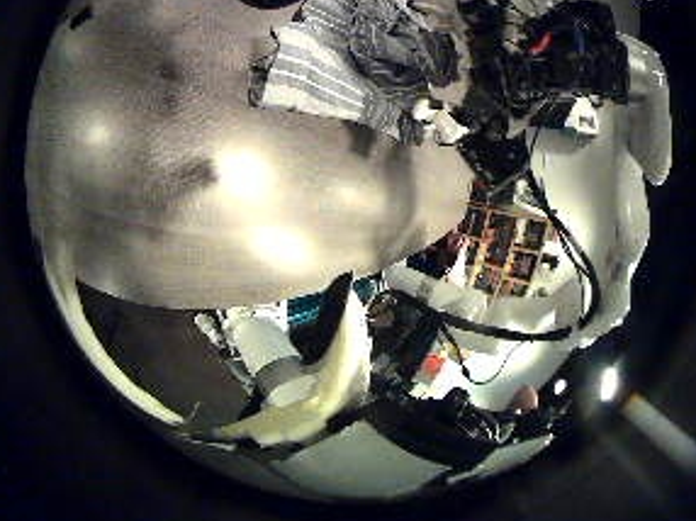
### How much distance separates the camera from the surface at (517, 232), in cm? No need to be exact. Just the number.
173

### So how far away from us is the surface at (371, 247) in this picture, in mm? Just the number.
373

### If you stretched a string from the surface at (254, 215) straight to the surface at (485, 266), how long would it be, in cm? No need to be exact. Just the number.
269

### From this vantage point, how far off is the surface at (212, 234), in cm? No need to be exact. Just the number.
18

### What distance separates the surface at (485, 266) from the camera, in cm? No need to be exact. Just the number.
213

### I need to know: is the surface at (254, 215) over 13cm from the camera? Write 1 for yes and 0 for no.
1

